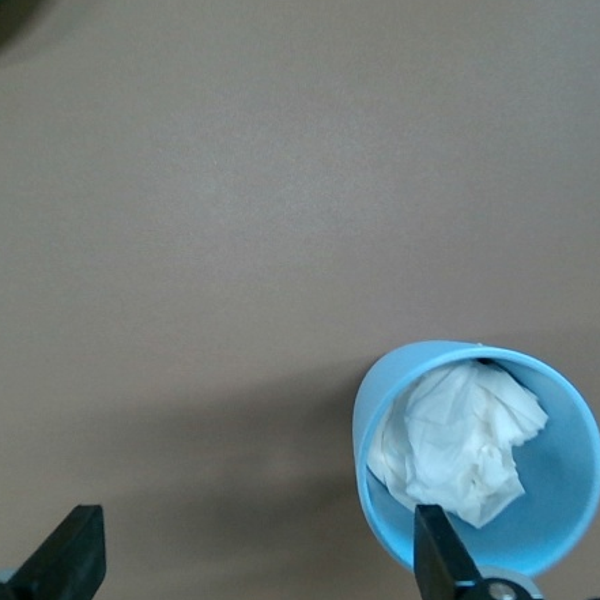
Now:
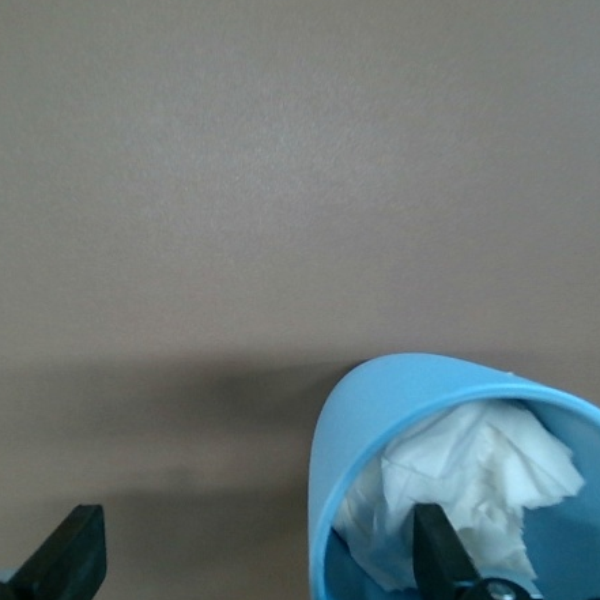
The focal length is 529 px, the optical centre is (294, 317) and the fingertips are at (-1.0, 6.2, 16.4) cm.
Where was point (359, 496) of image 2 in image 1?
[391, 448]
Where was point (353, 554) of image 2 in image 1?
[391, 493]
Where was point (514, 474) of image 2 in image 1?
[502, 419]
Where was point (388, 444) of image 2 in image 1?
[407, 404]
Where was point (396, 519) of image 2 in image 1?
[422, 459]
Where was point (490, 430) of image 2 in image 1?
[481, 390]
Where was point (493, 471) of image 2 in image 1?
[488, 422]
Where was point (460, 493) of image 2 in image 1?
[465, 436]
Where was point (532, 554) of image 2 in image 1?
[522, 478]
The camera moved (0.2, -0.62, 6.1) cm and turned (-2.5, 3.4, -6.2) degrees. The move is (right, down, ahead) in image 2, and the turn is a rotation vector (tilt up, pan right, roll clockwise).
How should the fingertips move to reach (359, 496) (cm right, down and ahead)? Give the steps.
Same point in image 1: (391, 448)
Lens distortion: small
Without the rotation = (391, 448) rotated by (2.5, -3.4, 6.2) degrees = (345, 431)
Parallax in y = 431 − 496 = -65 px
Pixels from centre = 431 − 317 = 114 px
Depth = (focal length × move down − pixels from centre × move ahead) / parallax = (529 × (-0.62) − 114 × 6.1) / (-65) = (-327.98 − 695.4) / (-65) = -1023.38 / (-65) = 15.7 cm
Right of the camera = (x − centre x) × depth / focal length = (359 − 294) × 15.7 / 529 = 1.9 cm
Down from the camera = (y − centre y) × depth / focal length = (496 − 317) × 15.7 / 529 = 5.3 cm
From the fingertips = (right, down, depth) − fingertips = (1.9, 5.3, 15.7) − (-1.0, 6.2, 16.4) = (2.9, -0.9, -0.7) cm
If I closed now, would that point be between the fingertips? maybe
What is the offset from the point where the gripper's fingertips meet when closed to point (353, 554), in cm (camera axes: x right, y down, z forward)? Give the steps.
Same point in image 1: (391, 493)
Lens distortion: small
Without the rotation = (391, 493) rotated by (2.5, -3.4, 6.2) degrees = (340, 474)
Parallax in y = 474 − 554 = -80 px
Pixels from centre = 474 − 317 = 157 px
Depth = (focal length × move down − pixels from centre × move ahead) / parallax = (529 × (-0.62) − 157 × 6.1) / (-80) = (-327.98 − 957.7) / (-80) = -1285.68 / (-80) = 16.1 cm
Right of the camera = (x − centre x) × depth / focal length = (353 − 294) × 16.1 / 529 = 1.8 cm
Down from the camera = (y − centre y) × depth / focal length = (554 − 317) × 16.1 / 529 = 7.2 cm
From the fingertips = (right, down, depth) − fingertips = (1.8, 7.2, 16.1) − (-1.0, 6.2, 16.4) = (2.8, 1.0, -0.3) cm
If I closed now, would that point be between the fingertips? maybe
